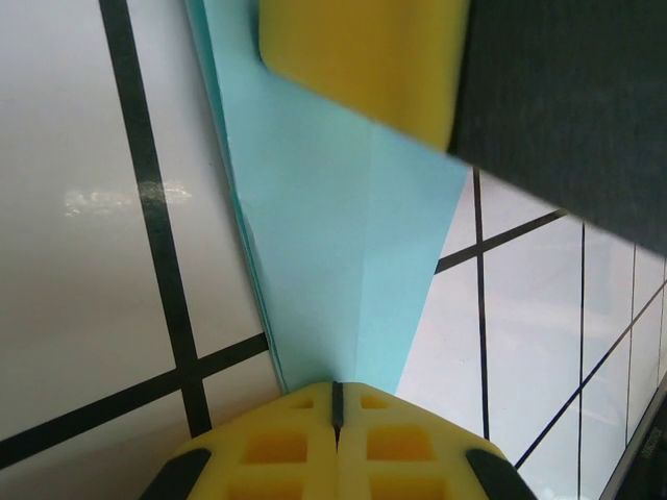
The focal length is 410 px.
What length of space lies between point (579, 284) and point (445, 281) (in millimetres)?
122

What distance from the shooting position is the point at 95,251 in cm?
6.1

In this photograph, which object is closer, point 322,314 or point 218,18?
point 218,18

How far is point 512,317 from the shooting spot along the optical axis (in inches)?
6.18

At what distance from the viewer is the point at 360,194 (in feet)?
0.316

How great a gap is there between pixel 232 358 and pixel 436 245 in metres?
0.067

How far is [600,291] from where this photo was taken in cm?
22.9

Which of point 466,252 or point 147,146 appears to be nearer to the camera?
point 147,146

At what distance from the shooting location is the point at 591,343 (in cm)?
22.6

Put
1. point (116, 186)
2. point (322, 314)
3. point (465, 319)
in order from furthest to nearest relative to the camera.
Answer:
point (465, 319) → point (322, 314) → point (116, 186)

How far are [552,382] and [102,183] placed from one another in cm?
20.3

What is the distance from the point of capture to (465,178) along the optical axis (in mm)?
126

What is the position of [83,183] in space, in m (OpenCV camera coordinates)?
(-0.036, -0.010, 0.059)

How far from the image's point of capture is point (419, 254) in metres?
0.114

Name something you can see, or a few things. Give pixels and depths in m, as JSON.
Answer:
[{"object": "white tiled table", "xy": [84, 261], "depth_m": 0.060}]

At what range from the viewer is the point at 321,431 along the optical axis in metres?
0.070

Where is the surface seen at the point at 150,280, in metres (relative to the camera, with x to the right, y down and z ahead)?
(-0.029, 0.005, 0.067)
